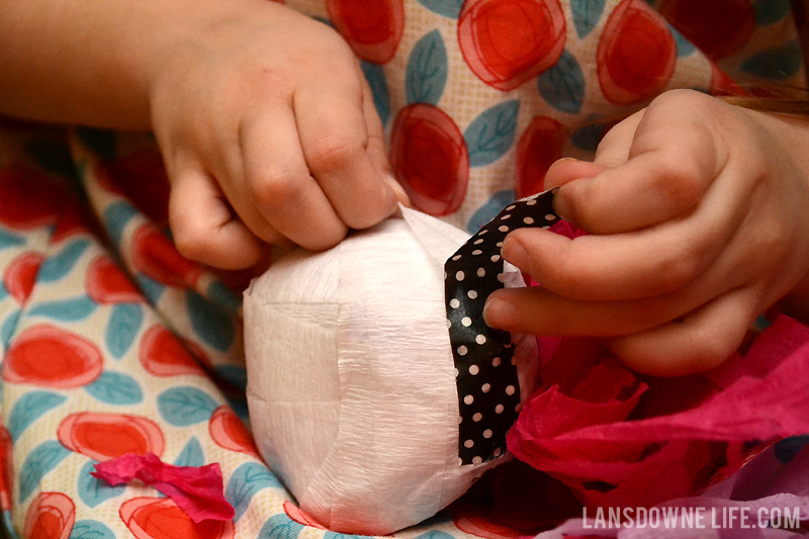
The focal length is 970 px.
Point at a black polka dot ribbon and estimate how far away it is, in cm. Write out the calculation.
Location: (480, 339)
Edges: (474, 462), (501, 211)
Apparent span = √((501 − 474)² + (462 − 211)²) = 252 px
Actual span ≈ 6.2 cm
Distance = focal length × actual span ÷ apparent span = 970 × 6.2 ÷ 252 = 23.9 cm
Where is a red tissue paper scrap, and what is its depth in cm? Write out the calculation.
Location: (173, 483)
Edges: (99, 462), (232, 506)
Apparent span = √((232 − 99)² + (506 − 462)²) = 140 px
Actual span ≈ 3.9 cm
Distance = focal length × actual span ÷ apparent span = 970 × 3.9 ÷ 140 = 27.0 cm
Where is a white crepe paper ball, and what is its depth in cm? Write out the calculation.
Location: (362, 375)
Edges: (362, 233), (365, 533)
Apparent span = √((365 − 362)² + (533 − 233)²) = 300 px
Actual span ≈ 7.5 cm
Distance = focal length × actual span ÷ apparent span = 970 × 7.5 ÷ 300 = 24.2 cm
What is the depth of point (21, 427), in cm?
29.0
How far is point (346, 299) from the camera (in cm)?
24.0
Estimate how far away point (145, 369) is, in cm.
31.5
